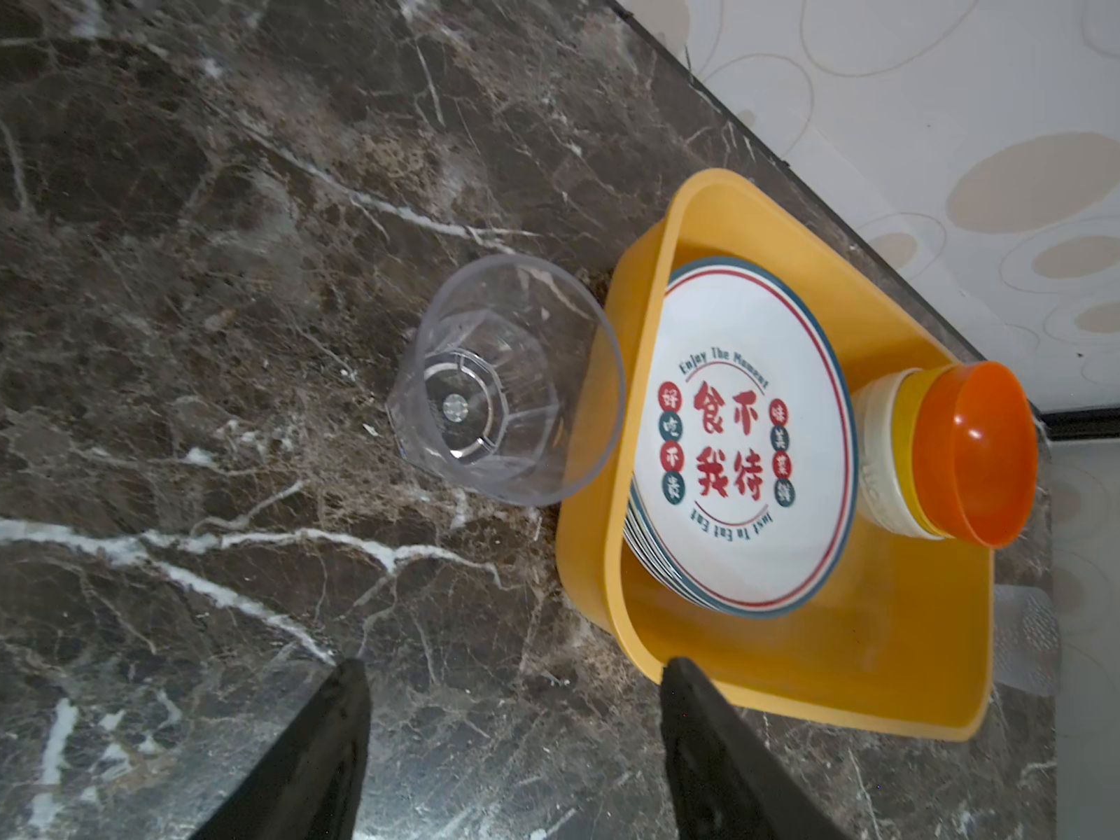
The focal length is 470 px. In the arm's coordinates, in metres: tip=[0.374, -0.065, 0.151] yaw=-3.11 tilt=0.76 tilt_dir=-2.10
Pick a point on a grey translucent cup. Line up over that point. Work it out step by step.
Grey translucent cup: at (508, 397)
Spot straight below the gripper: (371, 584)
Error right in the picture ≈ 0.067 m
Error up in the picture ≈ 0.087 m
Picture right, in the arm's axes = (cos(yaw), sin(yaw)) = (cos(-3.11), sin(-3.11)) = (-1.000, -0.032)
Picture up, in the arm's axes = (-sin(yaw), cos(yaw)) = (0.032, -1.000)
Move = error right · picture right + error up · picture up = 0.067 · (-1.000, -0.032) + 0.087 · (0.032, -1.000) = (-0.064, -0.089) m
Goal = tip + move = (0.374, -0.065) + (-0.064, -0.089) = (0.310, -0.154) m
Length of the move = √((-0.064)² + (-0.089)²) = 0.110 m
Lined up already (within 0.02 m)? 0.110 ≥ 0.02, so no
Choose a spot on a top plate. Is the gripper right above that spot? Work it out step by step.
Top plate: at (741, 502)
Spot straight below the gripper: (371, 584)
Error right in the picture ≈ 0.216 m
Error up in the picture ≈ 0.033 m
Picture right, in the arm's axes = (cos(yaw), sin(yaw)) = (cos(-3.11), sin(-3.11)) = (-1.000, -0.032)
Picture up, in the arm's axes = (-sin(yaw), cos(yaw)) = (0.032, -1.000)
Move = error right · picture right + error up · picture up = 0.216 · (-1.000, -0.032) + 0.033 · (0.032, -1.000) = (-0.215, -0.040) m
Goal = tip + move = (0.374, -0.065) + (-0.215, -0.040) = (0.159, -0.105) m
Length of the move = √((-0.215)² + (-0.040)²) = 0.219 m
Lined up (within 0.02 m)? 0.219 ≥ 0.02, so no
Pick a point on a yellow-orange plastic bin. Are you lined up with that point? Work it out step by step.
Yellow-orange plastic bin: at (877, 660)
Spot straight below the gripper: (371, 584)
Error right in the picture ≈ 0.388 m
Error up in the picture ≈ -0.082 m
Picture right, in the arm's axes = (cos(yaw), sin(yaw)) = (cos(-3.11), sin(-3.11)) = (-1.000, -0.032)
Picture up, in the arm's axes = (-sin(yaw), cos(yaw)) = (0.032, -1.000)
Move = error right · picture right + error up · picture up = 0.388 · (-1.000, -0.032) + (-0.082) · (0.032, -1.000) = (-0.391, 0.070) m
Goal = tip + move = (0.374, -0.065) + (-0.391, 0.070) = (-0.017, 0.005) m
Length of the move = √((-0.391)² + 0.070²) = 0.397 m
Lined up (within 0.02 m)? 0.397 ≥ 0.02, so no
